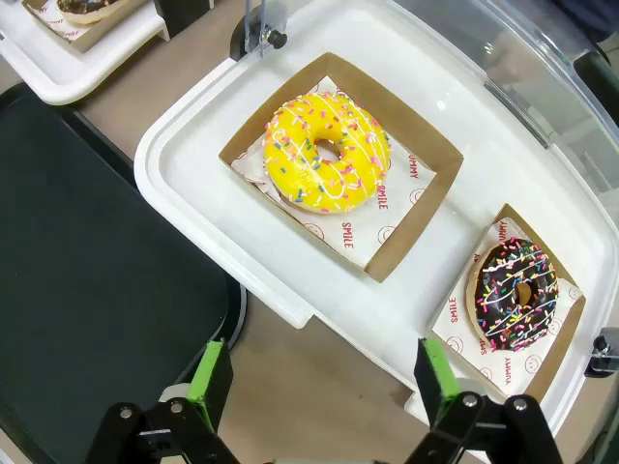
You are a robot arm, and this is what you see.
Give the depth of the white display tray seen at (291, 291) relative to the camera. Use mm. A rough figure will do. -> 231
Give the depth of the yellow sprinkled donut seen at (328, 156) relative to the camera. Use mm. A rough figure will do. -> 256
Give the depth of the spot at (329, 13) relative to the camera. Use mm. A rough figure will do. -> 293
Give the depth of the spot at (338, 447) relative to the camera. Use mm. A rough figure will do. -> 240
